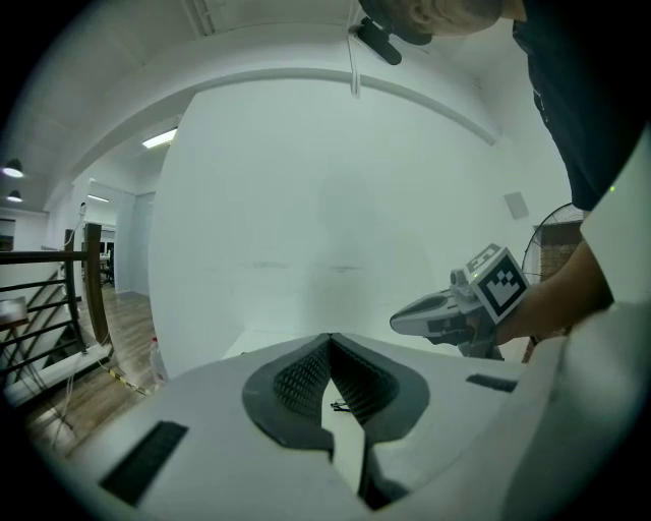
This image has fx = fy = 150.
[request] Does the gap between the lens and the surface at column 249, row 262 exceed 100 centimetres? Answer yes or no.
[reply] no
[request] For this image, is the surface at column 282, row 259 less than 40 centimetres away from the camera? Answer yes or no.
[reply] no
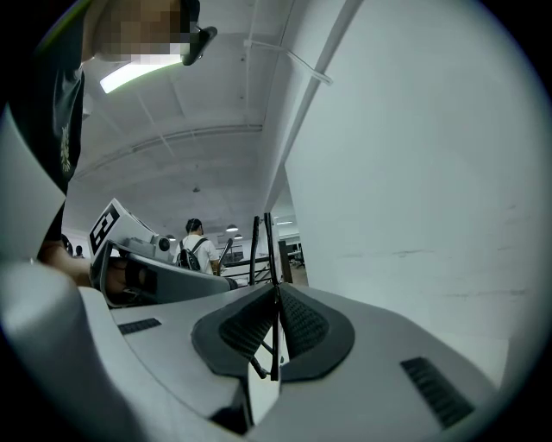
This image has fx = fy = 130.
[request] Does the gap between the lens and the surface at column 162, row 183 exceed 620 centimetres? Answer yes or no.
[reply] no
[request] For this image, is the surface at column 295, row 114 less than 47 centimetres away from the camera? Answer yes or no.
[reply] no
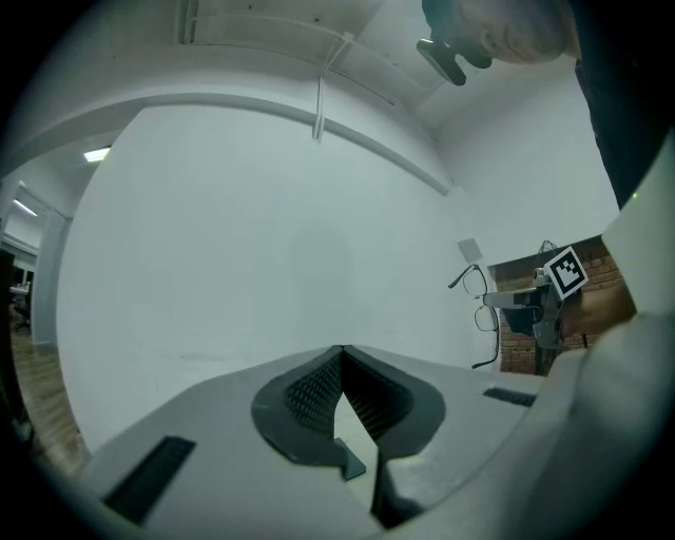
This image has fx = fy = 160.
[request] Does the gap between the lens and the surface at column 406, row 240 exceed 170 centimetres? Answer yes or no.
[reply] no
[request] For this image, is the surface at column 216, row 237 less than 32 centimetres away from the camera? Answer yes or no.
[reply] no
